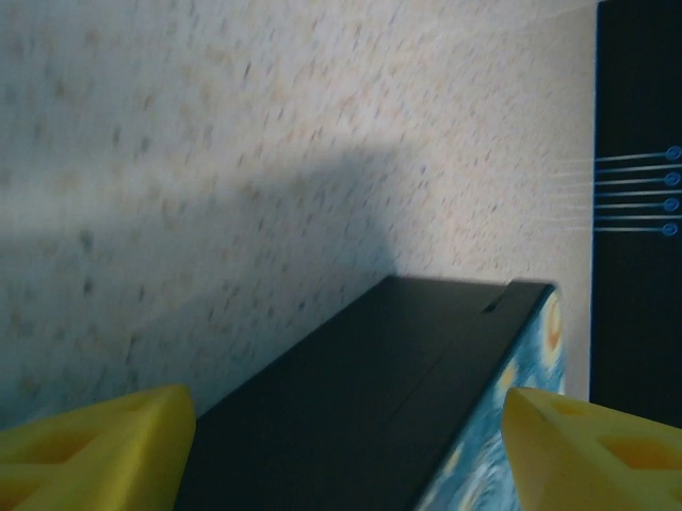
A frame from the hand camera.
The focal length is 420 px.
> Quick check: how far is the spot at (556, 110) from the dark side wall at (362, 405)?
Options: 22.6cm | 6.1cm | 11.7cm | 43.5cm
43.5cm
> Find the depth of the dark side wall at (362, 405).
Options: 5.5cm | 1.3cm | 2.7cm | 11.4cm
11.4cm
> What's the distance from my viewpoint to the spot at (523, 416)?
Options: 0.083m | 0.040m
0.083m
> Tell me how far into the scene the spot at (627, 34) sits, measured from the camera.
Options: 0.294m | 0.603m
0.603m
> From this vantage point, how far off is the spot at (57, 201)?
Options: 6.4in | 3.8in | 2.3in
3.8in
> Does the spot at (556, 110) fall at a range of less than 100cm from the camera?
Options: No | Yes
Yes
